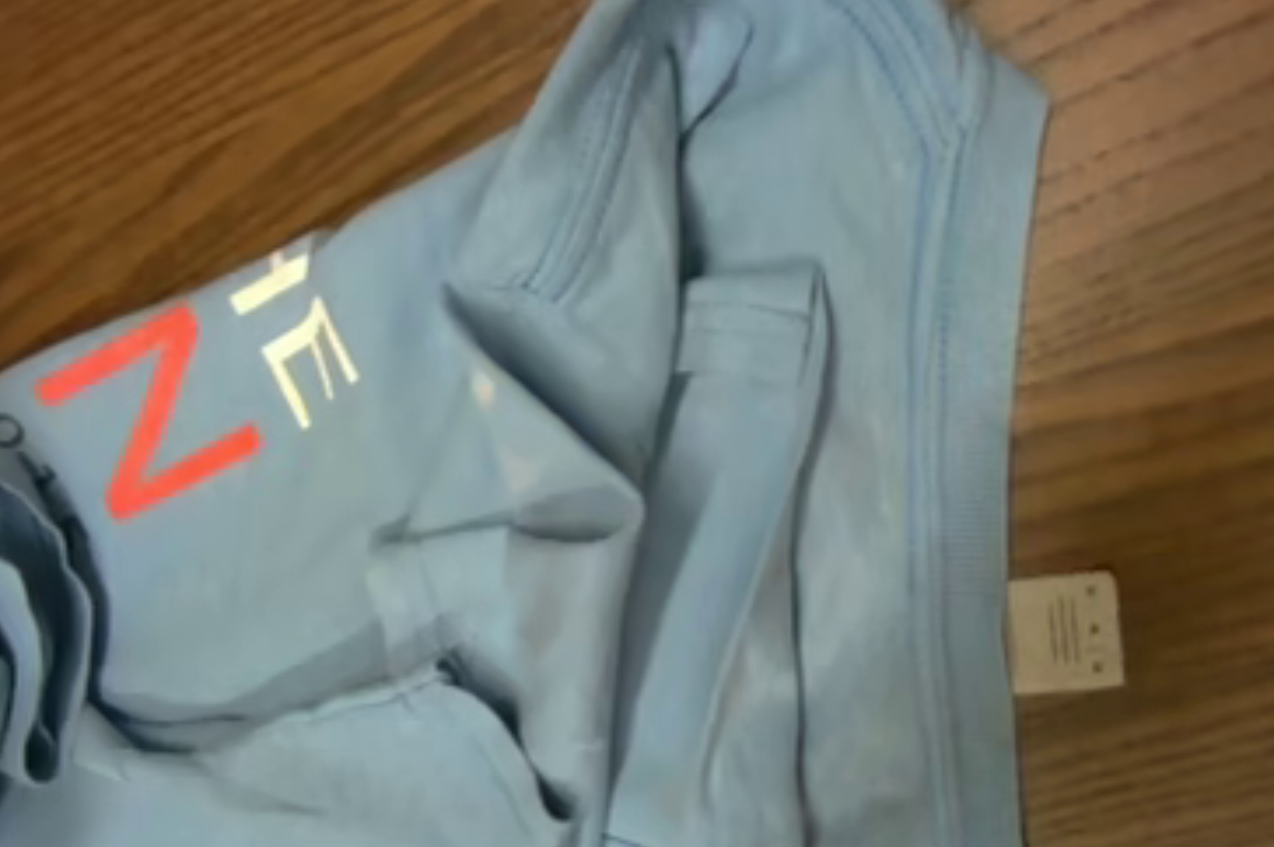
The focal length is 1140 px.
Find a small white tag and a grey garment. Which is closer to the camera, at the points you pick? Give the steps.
Small white tag: at (1062, 621), depth ≈ 25.4 cm
Grey garment: at (425, 589), depth ≈ 28.0 cm
Depths: 25.4 < 28.0
Closer: small white tag
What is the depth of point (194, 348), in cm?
29.6
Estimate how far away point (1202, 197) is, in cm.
23.0
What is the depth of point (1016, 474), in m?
0.25
